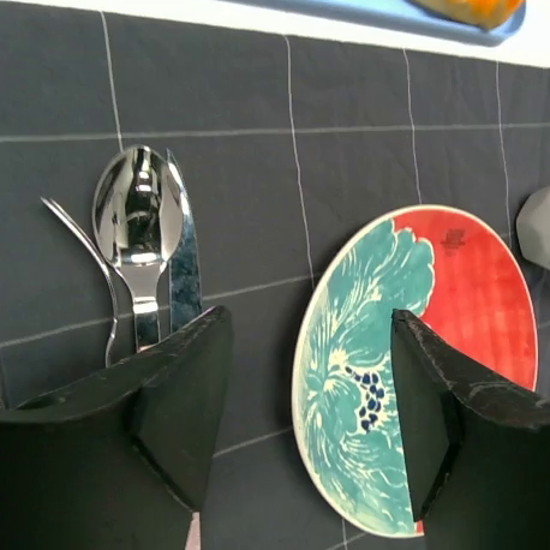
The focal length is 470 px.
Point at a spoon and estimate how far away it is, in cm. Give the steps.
Location: (136, 231)
Edges: (99, 248), (175, 248)
Apparent size = 175 - 99 = 76 px
Actual size ≈ 3.5 cm
Depth = focal length × actual size / apparent size = 470 × 3.5 / 76 = 21.6 cm
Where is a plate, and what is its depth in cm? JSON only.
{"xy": [360, 334], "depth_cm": 29.8}
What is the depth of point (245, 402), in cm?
26.6
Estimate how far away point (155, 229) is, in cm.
21.9
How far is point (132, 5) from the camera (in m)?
0.23
